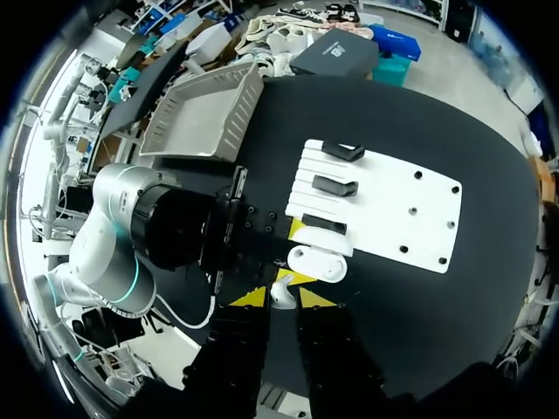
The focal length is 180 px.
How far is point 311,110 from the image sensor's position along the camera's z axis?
0.313 m

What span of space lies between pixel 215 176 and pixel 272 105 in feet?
0.659

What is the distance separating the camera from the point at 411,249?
233 millimetres

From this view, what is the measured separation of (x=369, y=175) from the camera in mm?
263

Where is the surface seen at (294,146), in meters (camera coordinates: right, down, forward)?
(0.021, -0.134, 0.318)

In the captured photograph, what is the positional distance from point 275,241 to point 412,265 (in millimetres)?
234

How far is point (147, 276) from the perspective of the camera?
24.7cm

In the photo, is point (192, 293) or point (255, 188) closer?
point (255, 188)

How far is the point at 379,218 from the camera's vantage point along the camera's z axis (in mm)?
255

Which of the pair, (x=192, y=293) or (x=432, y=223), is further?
(x=192, y=293)

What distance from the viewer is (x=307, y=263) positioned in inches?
5.78

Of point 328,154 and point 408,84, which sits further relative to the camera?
point 408,84

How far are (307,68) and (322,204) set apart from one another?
50.9 centimetres

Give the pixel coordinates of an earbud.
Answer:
[281, 288]

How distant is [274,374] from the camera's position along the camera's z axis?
0.967 feet

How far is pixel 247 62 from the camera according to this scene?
28.8 centimetres

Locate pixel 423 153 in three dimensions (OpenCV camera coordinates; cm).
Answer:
(24.4, -11.6, 23.8)

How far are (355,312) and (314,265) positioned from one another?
0.191 m
